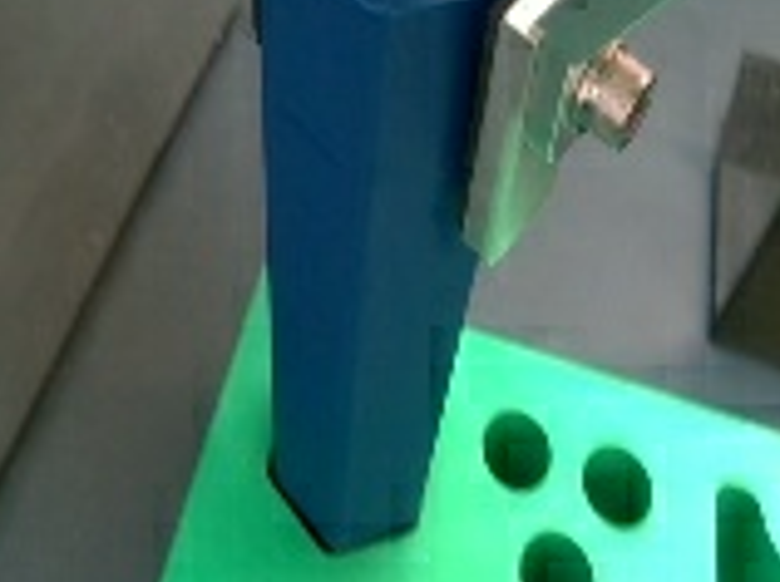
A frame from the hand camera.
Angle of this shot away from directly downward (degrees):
35
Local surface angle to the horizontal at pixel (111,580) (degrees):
0
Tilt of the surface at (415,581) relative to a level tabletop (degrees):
1
